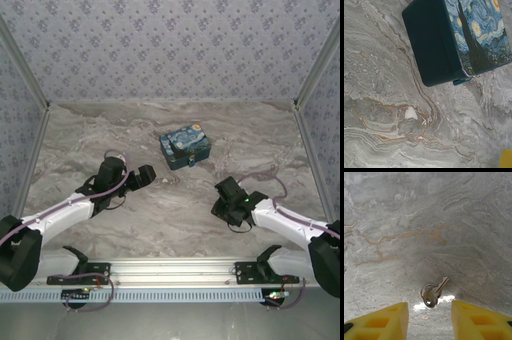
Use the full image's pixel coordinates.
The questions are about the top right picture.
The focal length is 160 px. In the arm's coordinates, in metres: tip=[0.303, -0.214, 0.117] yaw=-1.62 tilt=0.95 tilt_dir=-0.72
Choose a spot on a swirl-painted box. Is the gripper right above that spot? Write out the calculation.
Swirl-painted box: pixel (456, 36)
Where the gripper would land: (356, 149)
Gap right in the image ≈ 0.075 m
Gap up in the image ≈ 0.126 m
Image right, in the arm's axes = (cos(yaw), sin(yaw)) = (cos(-1.62), sin(-1.62)) = (-0.049, -0.999)
Image up, in the arm's axes = (-sin(yaw), cos(yaw)) = (0.999, -0.049)
Move = gap right · image right + gap up · image up = 0.075 · (-0.049, -0.999) + 0.126 · (0.999, -0.049) = (0.122, -0.081) m
New position = tip + move = (0.303, -0.214) + (0.122, -0.081) = (0.425, -0.295) m
Distance to move = √(0.122² + (-0.081)²) = 0.146 m
Lined up (within 0.02 m)? 0.146 ≥ 0.02, so no
